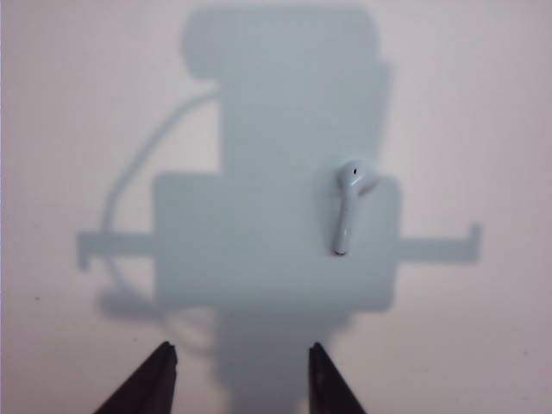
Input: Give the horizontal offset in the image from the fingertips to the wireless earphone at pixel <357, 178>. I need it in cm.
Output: Right 4.2 cm.
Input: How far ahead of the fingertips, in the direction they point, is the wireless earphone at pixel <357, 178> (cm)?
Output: ~9.9 cm.
